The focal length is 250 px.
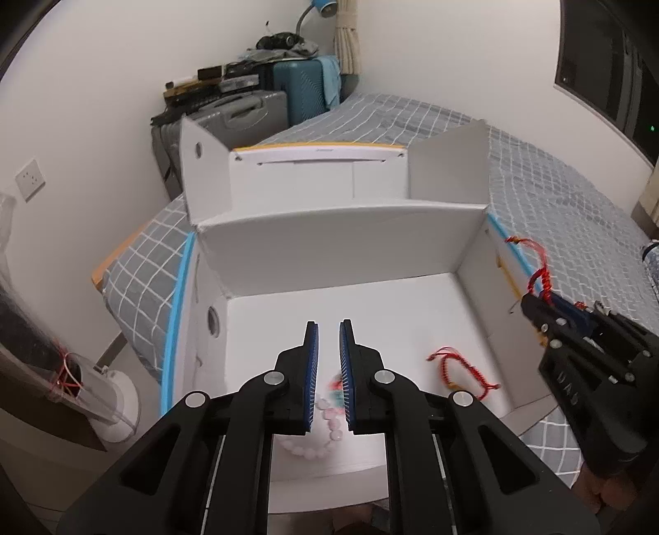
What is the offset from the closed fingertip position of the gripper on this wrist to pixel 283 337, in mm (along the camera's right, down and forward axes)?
(-50, 42, 150)

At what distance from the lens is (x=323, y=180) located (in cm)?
44.7

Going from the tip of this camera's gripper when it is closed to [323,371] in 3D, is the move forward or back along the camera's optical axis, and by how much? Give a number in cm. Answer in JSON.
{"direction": "forward", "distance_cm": 12.7}

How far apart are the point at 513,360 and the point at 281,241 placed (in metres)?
0.303

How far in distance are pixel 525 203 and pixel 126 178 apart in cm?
126.9

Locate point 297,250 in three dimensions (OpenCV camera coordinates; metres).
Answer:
(-0.032, -0.021, 0.269)

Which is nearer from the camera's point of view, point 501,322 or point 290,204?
point 501,322

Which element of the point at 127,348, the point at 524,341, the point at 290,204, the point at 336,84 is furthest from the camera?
the point at 336,84

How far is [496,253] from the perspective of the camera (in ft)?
0.842

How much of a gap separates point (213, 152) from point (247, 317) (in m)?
0.235

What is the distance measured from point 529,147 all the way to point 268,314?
1.270 metres

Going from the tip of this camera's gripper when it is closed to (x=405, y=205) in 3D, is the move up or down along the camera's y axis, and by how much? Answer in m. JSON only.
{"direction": "up", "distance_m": 0.102}

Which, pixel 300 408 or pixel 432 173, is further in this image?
pixel 432 173

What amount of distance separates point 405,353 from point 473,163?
26.2 cm

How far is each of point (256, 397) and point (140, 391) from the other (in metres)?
1.013

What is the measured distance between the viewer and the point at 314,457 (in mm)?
197

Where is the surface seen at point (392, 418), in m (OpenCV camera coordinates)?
(0.018, 0.041, 0.061)

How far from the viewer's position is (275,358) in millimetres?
265

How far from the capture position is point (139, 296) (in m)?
0.299

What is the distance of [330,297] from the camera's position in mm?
317

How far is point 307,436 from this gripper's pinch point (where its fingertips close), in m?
0.153

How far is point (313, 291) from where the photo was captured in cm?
32.2

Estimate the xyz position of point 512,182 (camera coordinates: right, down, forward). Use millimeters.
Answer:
(617, -295, 646)

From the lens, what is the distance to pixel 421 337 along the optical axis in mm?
284

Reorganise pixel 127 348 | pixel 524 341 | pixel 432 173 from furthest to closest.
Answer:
pixel 127 348
pixel 432 173
pixel 524 341

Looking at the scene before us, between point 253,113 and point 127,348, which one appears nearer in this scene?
point 253,113

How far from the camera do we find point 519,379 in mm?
216
